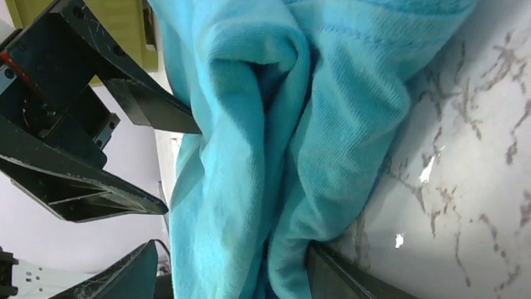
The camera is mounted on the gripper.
### Looking at this photo, what's the depth of the teal cloth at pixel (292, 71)?
about 9.5 cm

### How far sideways must you move the gripper to be aligned with the teal cloth?
right: 1.7 cm

